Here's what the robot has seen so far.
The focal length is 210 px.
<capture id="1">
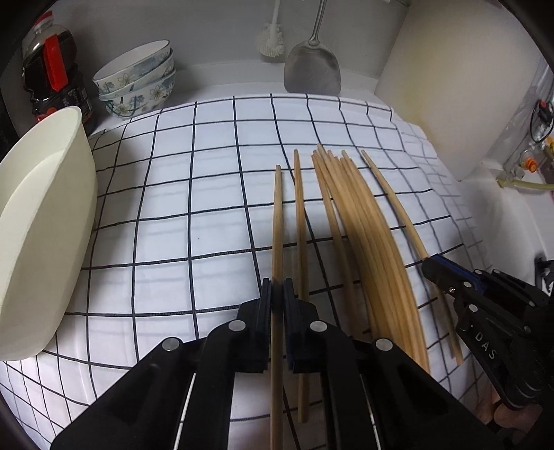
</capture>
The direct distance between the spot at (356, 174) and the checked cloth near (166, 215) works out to 18.2 cm.
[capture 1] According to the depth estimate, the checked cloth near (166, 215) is 15.8 cm from the camera.
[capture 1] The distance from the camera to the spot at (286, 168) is 19.8 cm.
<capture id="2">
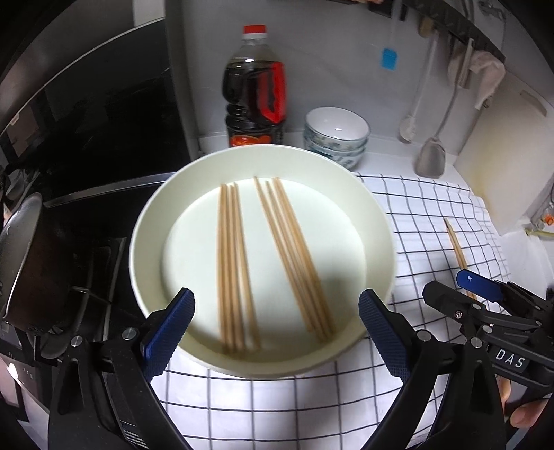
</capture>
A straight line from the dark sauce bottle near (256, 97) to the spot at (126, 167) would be 28.3 cm long.
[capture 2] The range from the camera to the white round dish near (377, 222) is 23.5 cm.
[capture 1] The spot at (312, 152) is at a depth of 21.5 cm.
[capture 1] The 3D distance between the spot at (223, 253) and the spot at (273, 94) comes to 20.8 cm.
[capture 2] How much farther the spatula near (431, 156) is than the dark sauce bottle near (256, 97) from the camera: 9.8 cm.
